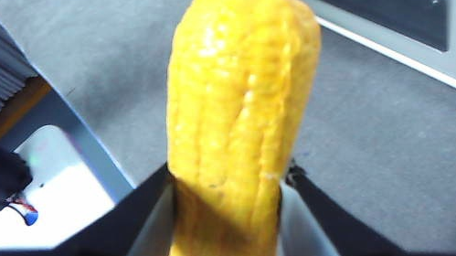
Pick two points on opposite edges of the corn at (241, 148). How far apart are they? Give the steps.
True size ≈ 3.2 cm
Edge pixels: (168, 135), (288, 157)
Size in the image = √((288 − 168)² + (157 − 135)²) = 122 px
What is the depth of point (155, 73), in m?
0.516
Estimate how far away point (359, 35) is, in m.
0.406
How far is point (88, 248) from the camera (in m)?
0.079
